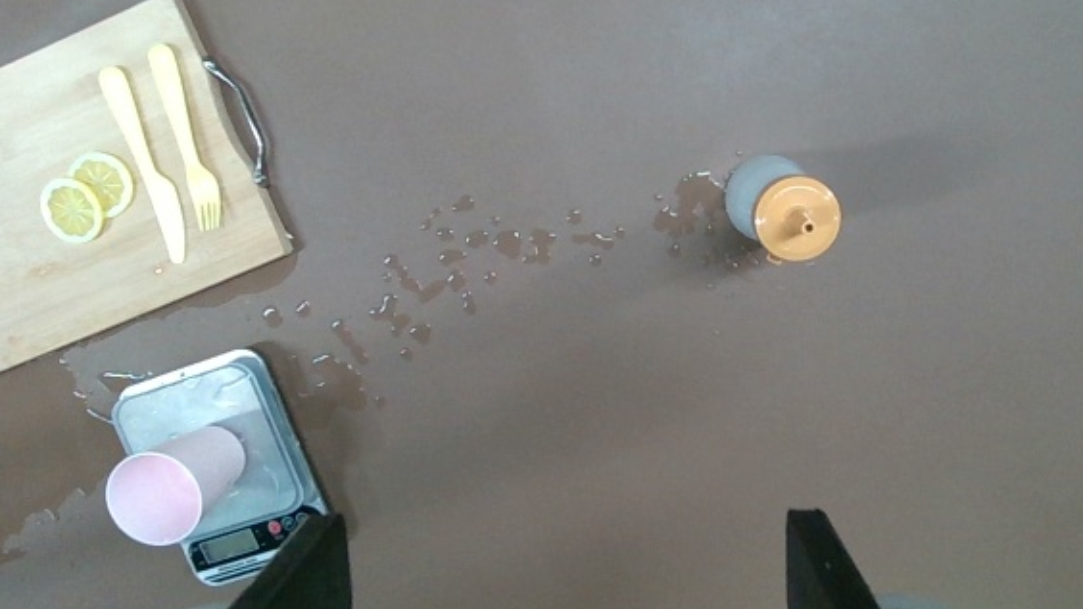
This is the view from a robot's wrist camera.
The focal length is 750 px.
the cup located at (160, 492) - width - 3 inches.
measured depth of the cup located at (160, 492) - 22 inches.
